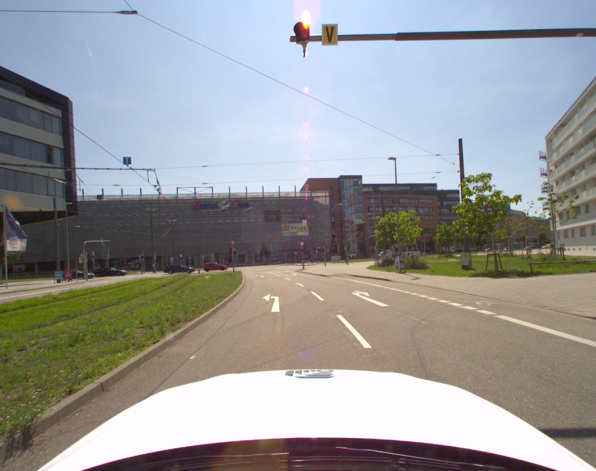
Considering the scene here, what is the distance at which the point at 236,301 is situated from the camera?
36.9 feet

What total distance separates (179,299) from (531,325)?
11145 millimetres

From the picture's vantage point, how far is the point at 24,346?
18.4 feet

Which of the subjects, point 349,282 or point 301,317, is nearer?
point 301,317

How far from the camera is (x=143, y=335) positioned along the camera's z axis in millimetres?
6101

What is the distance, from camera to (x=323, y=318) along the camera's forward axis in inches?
293

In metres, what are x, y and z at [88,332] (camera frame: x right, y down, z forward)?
(-4.19, 1.93, 5.98)

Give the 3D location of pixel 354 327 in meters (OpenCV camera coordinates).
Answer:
(1.23, 1.97, 6.32)

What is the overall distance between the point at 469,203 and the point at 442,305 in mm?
11507

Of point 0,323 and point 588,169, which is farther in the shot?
point 588,169

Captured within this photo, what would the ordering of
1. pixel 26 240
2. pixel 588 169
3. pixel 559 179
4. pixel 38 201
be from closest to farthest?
pixel 26 240, pixel 38 201, pixel 588 169, pixel 559 179

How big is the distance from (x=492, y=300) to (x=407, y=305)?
9.29 ft

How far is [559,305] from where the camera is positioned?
759 centimetres

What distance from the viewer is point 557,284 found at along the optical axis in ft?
34.6

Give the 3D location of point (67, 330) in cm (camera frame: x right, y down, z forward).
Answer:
(-535, 220, 696)

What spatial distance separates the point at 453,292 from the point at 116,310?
12043 mm

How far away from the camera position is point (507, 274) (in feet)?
49.0

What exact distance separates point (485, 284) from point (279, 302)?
29.0 feet

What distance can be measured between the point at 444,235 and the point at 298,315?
52141mm

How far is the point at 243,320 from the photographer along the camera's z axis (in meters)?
7.61

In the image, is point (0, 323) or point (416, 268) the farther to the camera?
point (416, 268)

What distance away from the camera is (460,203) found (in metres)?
19.2

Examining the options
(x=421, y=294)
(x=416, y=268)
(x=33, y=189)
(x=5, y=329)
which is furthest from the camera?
(x=33, y=189)
